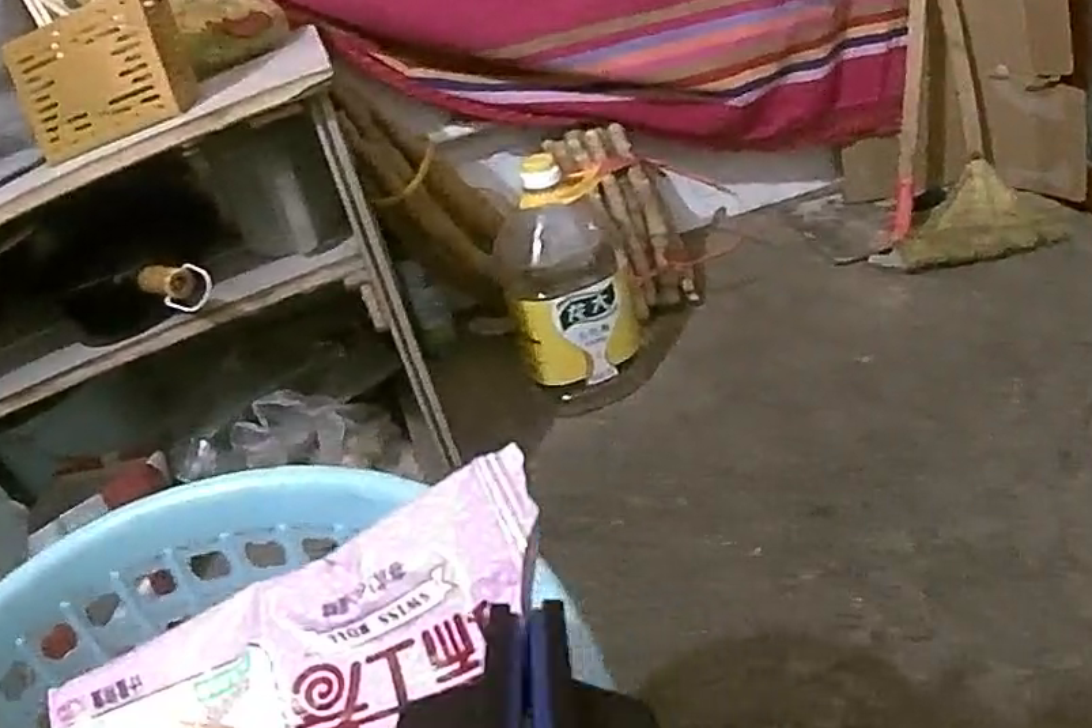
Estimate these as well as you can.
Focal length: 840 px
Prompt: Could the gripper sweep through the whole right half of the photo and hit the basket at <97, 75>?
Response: No.

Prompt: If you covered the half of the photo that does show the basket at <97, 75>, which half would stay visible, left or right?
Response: Right.

